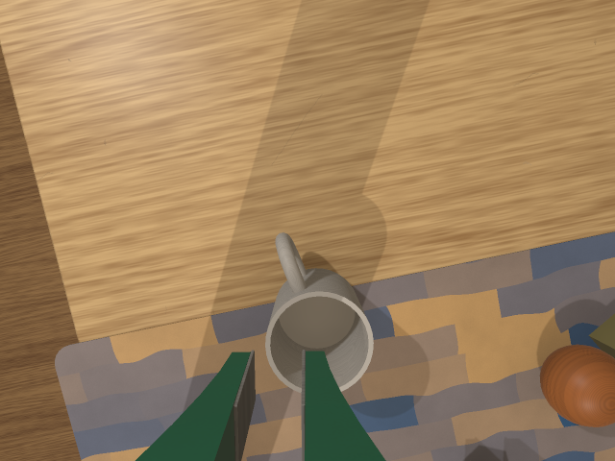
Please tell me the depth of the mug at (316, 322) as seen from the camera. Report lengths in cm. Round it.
33 centimetres

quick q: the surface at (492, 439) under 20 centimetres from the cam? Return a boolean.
False

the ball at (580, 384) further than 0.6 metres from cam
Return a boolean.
False

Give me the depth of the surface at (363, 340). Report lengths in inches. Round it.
11 inches

